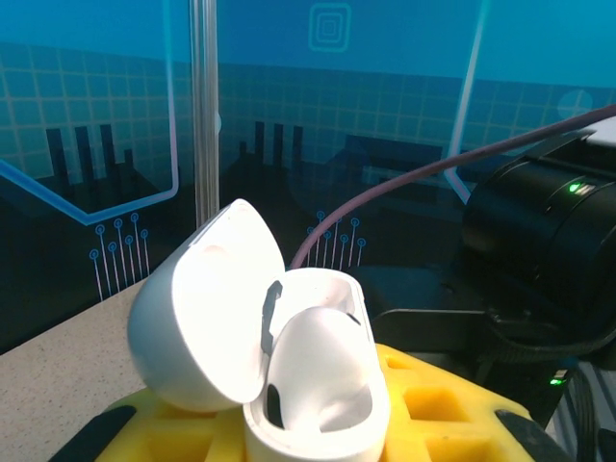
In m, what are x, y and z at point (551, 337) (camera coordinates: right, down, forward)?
(0.096, 0.042, 0.147)

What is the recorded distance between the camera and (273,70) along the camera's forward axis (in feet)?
2.339

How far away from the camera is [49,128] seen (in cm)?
52.5

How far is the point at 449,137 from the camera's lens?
2.055ft

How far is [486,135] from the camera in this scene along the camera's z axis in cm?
60.3

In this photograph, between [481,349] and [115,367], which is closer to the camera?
[481,349]

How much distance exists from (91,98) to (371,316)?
613 mm

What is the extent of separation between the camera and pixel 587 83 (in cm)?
53.2

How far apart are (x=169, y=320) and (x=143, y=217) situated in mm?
729

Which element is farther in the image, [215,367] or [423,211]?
[423,211]

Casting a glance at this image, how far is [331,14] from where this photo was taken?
0.641m

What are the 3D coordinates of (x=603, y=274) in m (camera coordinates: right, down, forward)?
(0.106, 0.016, 0.133)

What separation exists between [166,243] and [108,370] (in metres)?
0.328

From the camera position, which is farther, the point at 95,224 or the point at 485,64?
the point at 95,224

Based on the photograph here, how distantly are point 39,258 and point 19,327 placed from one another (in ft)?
0.340

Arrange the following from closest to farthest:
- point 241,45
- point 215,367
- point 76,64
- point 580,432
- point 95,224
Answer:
point 215,367 < point 580,432 < point 76,64 < point 95,224 < point 241,45

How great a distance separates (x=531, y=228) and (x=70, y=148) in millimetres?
618

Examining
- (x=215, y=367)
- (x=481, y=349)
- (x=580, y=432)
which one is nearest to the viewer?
(x=215, y=367)

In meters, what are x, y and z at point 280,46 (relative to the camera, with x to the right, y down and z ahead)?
(-0.051, -0.342, 0.694)

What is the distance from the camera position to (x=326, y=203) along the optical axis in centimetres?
75.5

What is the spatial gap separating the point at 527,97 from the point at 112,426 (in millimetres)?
666

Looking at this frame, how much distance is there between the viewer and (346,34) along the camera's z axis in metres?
0.641

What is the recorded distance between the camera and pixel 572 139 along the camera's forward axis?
0.175 metres
